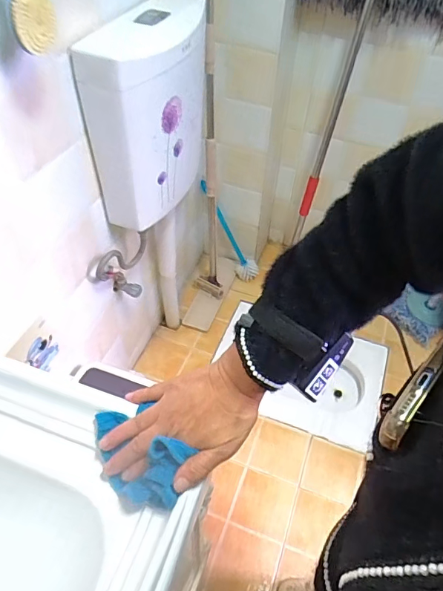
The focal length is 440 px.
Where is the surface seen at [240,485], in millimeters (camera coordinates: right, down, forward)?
(55, 535, 1266)

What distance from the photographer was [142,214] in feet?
3.421

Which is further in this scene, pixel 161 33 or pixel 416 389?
pixel 161 33

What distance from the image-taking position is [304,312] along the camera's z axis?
356 millimetres

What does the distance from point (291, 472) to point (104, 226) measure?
86.4cm

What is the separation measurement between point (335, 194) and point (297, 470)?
99.9cm

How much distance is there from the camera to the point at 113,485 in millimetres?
448

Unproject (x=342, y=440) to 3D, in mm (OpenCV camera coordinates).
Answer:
(411, 491, 1502)

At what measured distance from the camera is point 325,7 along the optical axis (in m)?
1.194

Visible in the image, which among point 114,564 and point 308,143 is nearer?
point 114,564

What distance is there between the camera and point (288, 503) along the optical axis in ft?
4.079

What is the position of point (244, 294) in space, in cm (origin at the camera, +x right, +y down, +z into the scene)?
(9.4, -0.6, 178.7)

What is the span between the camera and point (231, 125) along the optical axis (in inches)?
57.93

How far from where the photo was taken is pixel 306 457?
4.276ft

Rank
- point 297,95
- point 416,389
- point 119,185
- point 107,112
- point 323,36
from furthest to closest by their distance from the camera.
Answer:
point 297,95 → point 323,36 → point 119,185 → point 107,112 → point 416,389

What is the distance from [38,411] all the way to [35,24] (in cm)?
50.0

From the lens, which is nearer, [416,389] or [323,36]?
[416,389]

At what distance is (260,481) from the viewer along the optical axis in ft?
4.188

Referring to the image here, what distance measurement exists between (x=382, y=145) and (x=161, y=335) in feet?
3.449

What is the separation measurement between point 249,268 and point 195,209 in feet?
1.111

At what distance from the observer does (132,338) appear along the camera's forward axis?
141.9 centimetres

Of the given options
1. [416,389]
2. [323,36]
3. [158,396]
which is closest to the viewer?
[416,389]

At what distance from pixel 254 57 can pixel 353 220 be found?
41.86 inches
